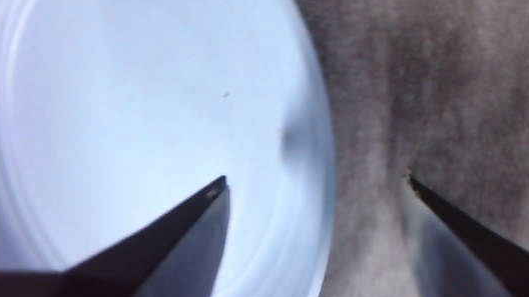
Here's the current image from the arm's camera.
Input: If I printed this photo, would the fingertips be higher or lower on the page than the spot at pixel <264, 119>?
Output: lower
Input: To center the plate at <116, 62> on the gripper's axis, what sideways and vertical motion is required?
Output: 7.8 cm to the left, then 2.2 cm up
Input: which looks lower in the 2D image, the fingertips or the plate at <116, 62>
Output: the fingertips
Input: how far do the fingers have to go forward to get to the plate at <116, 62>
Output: 6.5 cm
